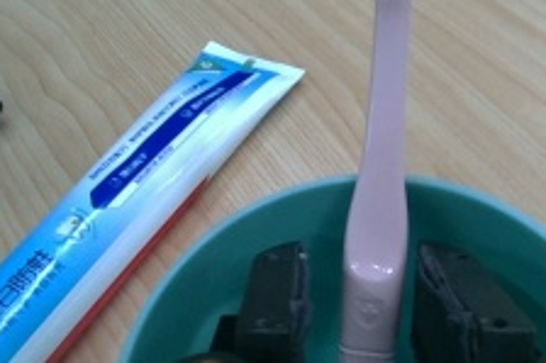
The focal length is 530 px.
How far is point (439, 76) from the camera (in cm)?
25.9
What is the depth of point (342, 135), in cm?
24.6
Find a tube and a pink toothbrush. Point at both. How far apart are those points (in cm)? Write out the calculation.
Tube: pixel (8, 334), depth ≈ 17.5 cm
Pink toothbrush: pixel (376, 220), depth ≈ 8.5 cm
Offset in the image plane ≈ 11.6 cm
Depth offset = 17.5 - 8.5 = 9.0 cm
Total distance = √(offset in the image plane² + depth offset²) = √(11.6² + 9.0²) = 14.7 cm
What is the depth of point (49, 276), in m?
0.186
